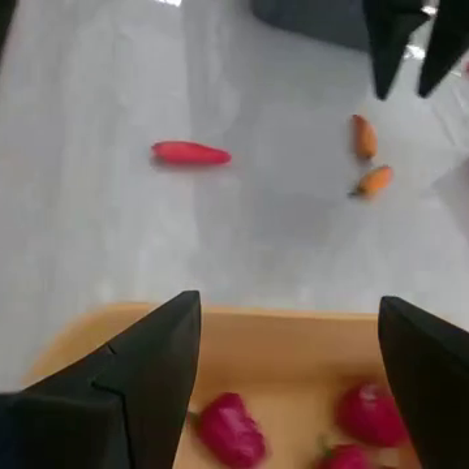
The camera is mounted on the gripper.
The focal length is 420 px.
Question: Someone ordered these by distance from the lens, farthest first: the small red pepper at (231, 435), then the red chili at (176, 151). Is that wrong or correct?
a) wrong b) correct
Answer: a)

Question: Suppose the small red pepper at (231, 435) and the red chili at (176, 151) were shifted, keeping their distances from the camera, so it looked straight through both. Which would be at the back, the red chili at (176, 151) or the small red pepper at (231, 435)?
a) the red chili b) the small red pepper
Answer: a)

